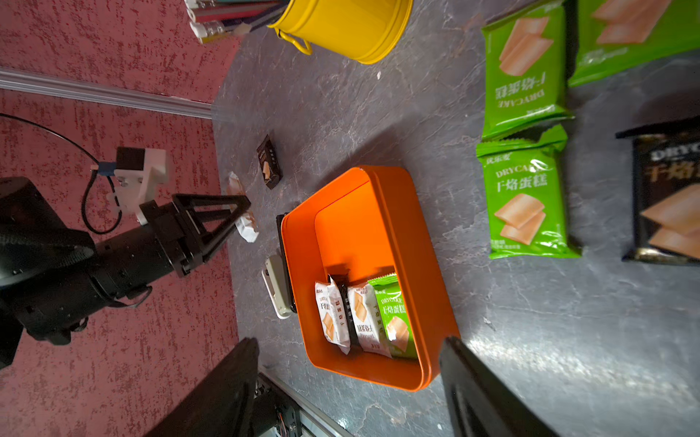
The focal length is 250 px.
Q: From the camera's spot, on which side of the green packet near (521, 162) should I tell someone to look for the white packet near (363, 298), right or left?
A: left
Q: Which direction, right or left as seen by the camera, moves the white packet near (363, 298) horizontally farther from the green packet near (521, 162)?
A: left
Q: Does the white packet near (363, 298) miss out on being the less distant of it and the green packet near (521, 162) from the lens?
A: yes
